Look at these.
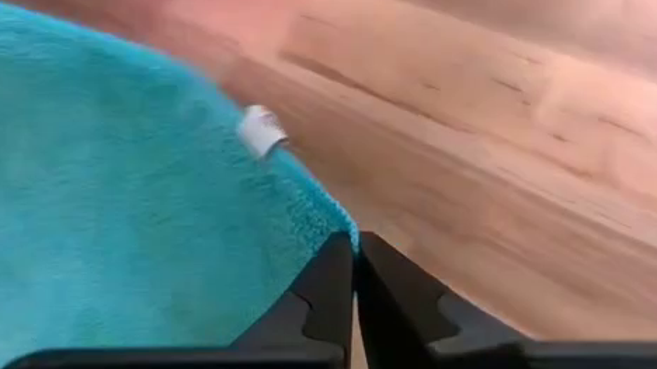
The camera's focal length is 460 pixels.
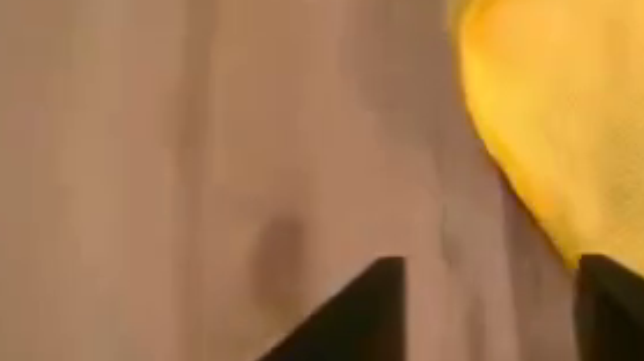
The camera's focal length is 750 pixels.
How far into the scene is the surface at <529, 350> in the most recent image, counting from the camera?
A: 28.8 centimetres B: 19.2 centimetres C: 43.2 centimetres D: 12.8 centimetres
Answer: B
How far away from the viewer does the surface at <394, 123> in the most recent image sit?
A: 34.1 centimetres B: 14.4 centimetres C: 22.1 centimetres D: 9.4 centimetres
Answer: C
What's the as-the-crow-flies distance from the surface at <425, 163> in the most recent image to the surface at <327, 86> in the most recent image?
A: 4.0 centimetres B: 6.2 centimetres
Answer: A
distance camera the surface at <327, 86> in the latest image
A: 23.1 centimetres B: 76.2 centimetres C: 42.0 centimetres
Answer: A
